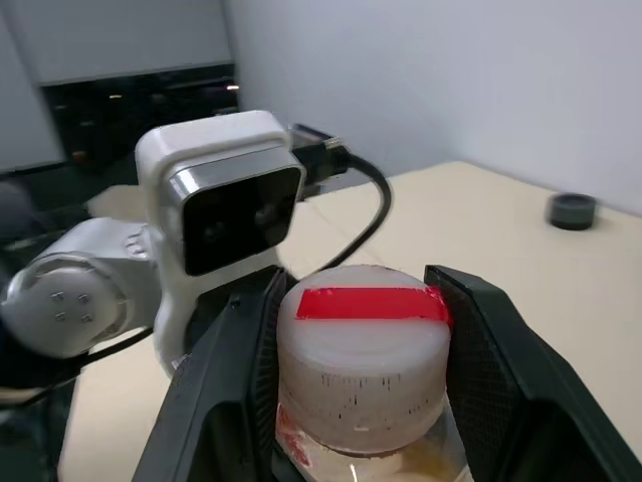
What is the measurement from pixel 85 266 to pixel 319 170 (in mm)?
118

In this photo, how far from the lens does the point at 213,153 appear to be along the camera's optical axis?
109 mm

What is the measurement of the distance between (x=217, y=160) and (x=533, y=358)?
0.087m

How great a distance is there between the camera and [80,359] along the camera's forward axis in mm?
209

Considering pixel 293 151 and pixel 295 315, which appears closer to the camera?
pixel 295 315

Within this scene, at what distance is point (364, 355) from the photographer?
0.074 m

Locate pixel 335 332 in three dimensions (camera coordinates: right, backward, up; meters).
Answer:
(0.003, -0.078, -0.018)

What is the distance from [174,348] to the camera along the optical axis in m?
0.146

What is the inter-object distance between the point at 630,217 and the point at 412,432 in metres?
0.651

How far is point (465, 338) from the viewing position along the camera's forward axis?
0.248 ft

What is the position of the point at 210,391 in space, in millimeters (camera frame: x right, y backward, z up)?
(-17, -61, -24)

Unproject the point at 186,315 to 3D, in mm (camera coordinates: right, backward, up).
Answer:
(-48, -139, -27)

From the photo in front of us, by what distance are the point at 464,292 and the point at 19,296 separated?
19.3 cm

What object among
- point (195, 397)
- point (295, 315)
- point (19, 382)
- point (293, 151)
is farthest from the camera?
point (19, 382)

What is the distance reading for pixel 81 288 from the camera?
177 mm

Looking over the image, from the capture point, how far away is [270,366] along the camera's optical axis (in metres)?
0.073

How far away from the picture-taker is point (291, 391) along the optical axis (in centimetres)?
8.0

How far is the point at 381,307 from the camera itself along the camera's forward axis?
3.22 inches

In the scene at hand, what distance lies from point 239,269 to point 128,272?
0.075m

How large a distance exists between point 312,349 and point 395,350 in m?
0.016

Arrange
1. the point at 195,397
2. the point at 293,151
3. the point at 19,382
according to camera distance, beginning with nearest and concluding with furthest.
the point at 195,397 → the point at 293,151 → the point at 19,382

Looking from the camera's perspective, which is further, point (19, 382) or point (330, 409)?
point (19, 382)

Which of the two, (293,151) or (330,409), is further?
(293,151)
